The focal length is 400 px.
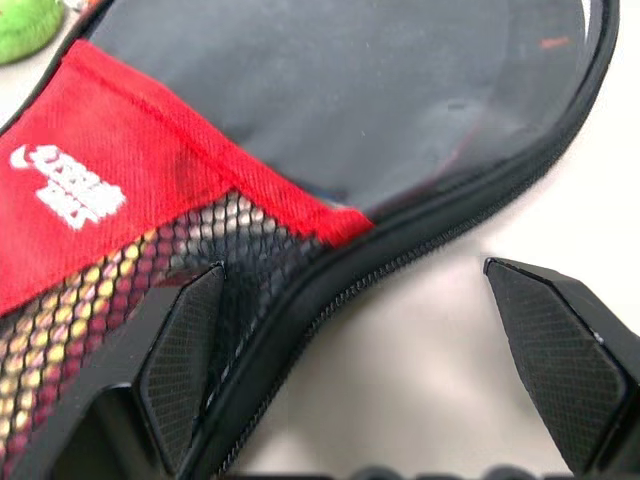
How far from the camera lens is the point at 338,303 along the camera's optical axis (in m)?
0.10

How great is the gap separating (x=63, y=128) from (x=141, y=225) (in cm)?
5.4

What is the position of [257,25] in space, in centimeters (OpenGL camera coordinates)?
(-2.0, 7.5, -13.8)

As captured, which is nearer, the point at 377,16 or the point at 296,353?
the point at 296,353

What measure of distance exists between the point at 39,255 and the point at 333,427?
0.09m

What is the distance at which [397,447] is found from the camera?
9.4 cm

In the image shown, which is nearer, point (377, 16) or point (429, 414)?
point (429, 414)

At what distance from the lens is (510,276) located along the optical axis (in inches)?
3.58

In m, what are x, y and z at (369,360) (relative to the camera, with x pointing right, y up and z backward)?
(0.014, -0.032, -0.103)

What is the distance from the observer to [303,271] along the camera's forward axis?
9.2 centimetres

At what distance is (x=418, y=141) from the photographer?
10.7 centimetres

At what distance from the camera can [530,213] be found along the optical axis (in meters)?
0.11

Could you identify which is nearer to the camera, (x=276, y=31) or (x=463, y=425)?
(x=463, y=425)

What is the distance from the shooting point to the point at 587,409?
0.219 feet

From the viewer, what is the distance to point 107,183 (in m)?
0.11

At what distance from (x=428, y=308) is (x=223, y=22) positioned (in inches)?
4.87

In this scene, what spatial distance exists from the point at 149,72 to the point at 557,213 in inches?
5.48

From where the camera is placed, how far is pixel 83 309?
0.10m

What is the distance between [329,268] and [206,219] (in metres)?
0.04

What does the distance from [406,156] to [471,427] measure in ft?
0.23

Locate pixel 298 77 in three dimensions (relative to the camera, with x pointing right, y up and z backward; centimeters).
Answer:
(-0.5, 5.0, -12.3)
